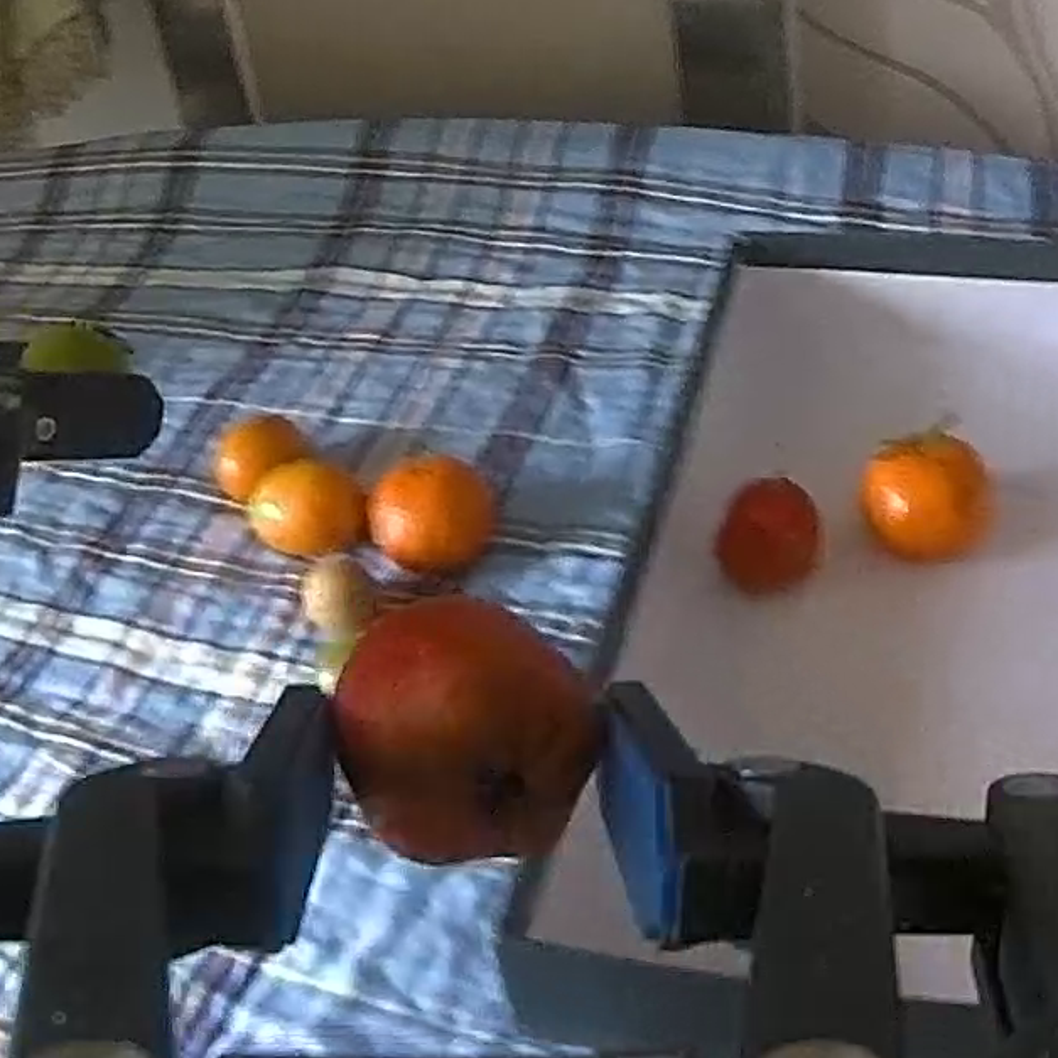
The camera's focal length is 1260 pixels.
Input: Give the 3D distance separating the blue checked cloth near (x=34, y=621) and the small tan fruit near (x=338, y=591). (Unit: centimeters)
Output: Approx. 11.5 centimeters.
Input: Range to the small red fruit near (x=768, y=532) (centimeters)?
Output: Approx. 34.2 centimeters.
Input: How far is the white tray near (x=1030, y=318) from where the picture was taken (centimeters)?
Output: Approx. 42.0 centimeters.
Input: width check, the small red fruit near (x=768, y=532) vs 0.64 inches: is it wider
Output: Yes.
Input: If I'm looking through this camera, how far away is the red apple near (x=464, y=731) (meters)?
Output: Approx. 0.132 meters.
